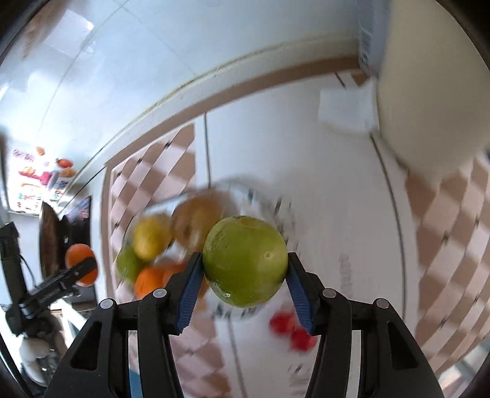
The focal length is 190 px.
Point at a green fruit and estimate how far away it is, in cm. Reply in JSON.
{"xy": [245, 260], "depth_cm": 9.3}
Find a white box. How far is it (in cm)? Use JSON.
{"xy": [346, 113], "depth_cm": 19.0}
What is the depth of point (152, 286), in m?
0.207
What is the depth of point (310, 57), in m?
0.217
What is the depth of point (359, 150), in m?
0.188
